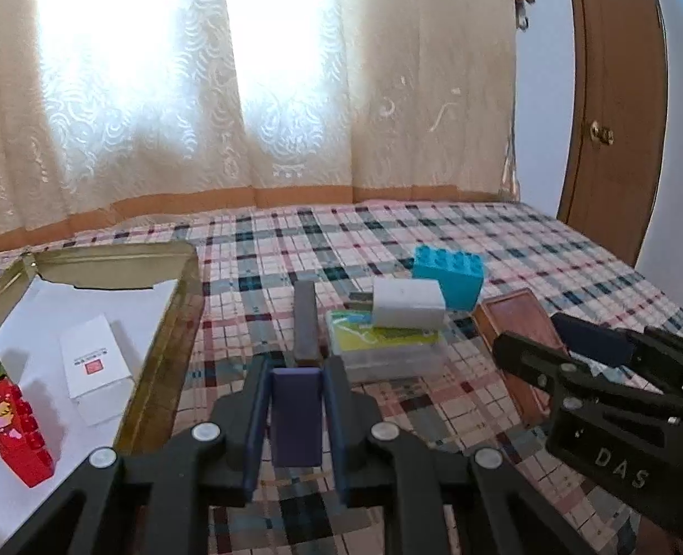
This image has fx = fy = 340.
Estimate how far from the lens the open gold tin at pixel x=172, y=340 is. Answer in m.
approx. 0.18 m

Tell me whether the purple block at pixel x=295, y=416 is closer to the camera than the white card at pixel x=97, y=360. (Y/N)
Y

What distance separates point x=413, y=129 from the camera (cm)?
approx. 48 cm

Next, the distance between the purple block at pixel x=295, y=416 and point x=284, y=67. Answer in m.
approx. 0.41 m

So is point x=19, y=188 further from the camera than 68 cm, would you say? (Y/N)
N

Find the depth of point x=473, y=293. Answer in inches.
approx. 11 in

